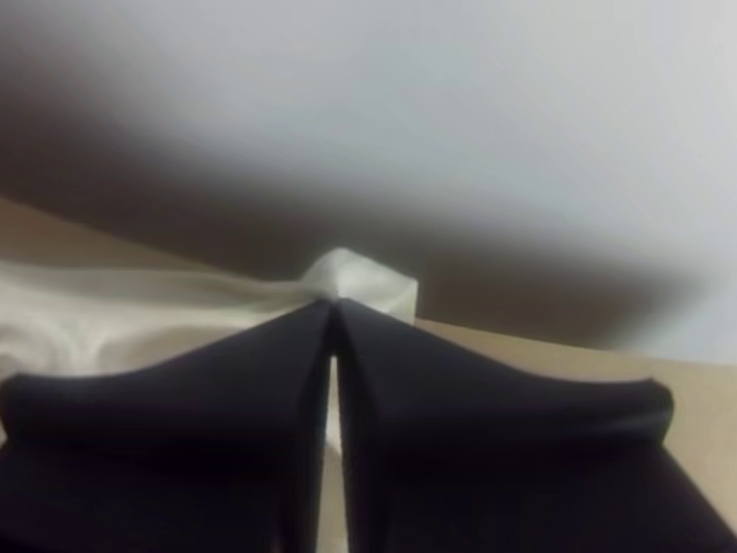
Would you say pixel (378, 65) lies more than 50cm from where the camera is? no
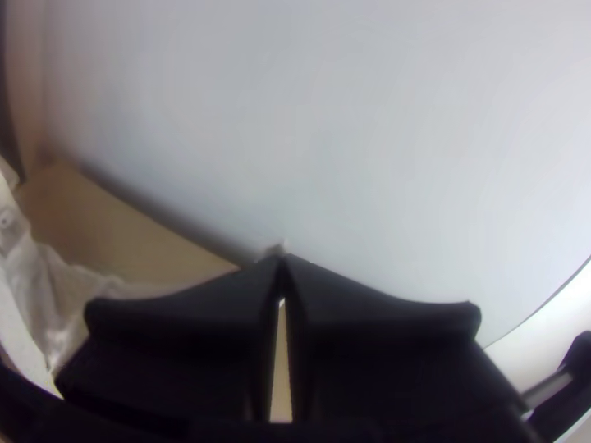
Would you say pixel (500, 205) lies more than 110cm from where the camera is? no
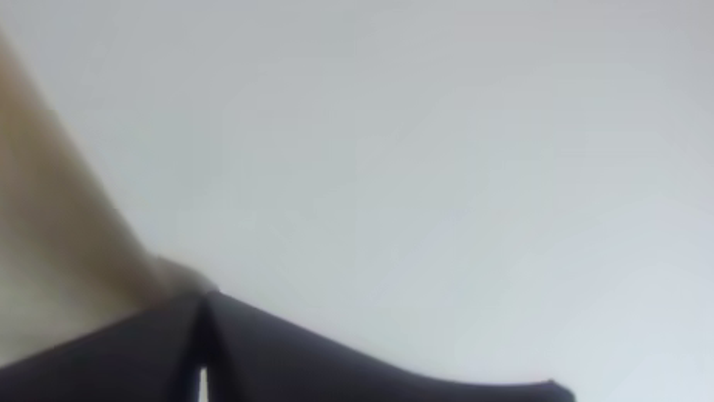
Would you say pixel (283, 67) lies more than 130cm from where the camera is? no
